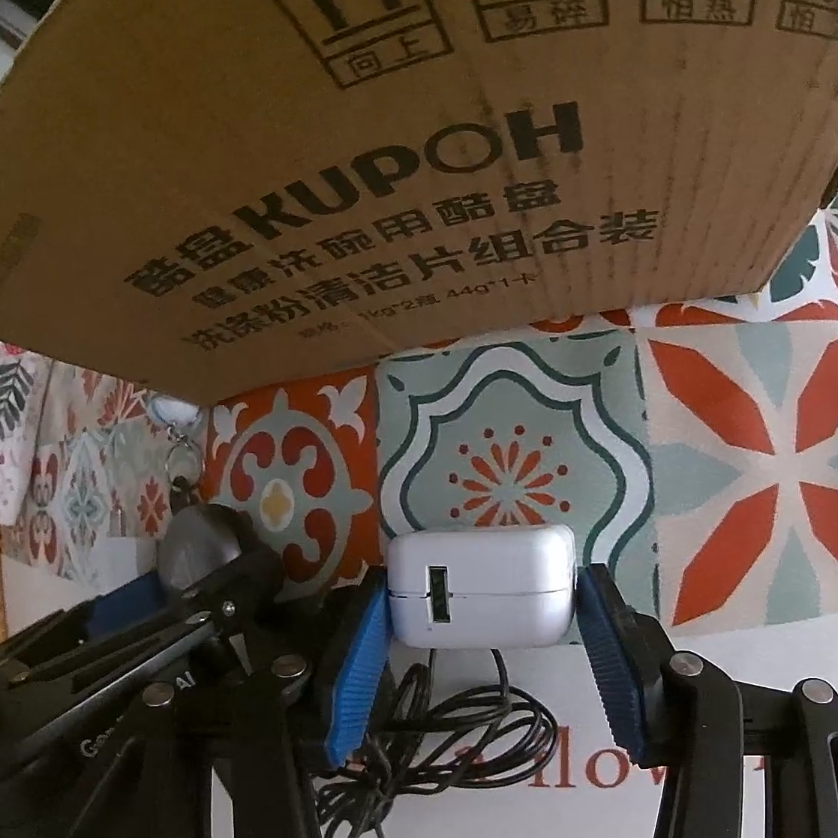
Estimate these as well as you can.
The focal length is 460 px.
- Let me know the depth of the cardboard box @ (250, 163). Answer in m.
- ~0.057 m.
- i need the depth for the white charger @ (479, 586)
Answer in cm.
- ~10.5 cm.
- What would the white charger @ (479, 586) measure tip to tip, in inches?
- ~1.7 in.
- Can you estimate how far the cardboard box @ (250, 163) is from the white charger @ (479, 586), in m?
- ~0.098 m.
